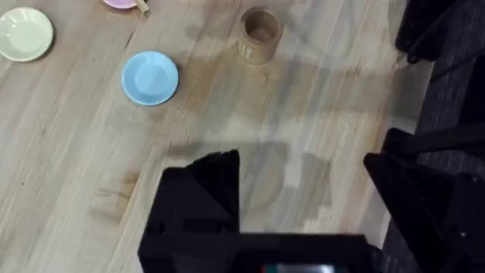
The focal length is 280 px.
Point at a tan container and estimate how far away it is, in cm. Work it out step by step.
Location: (261, 27)
Edge pixels: (238, 27), (277, 44)
Span in pixels = sqrt((277 - 238)**2 + (44 - 27)**2) = 43 px
Real span ~ 5.5 cm
Depth = focal length * real span / span in pixels = 280 * 5.5 / 43 = 35.8 cm
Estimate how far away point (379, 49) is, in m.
0.430
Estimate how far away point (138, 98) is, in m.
0.388
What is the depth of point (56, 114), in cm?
38.7
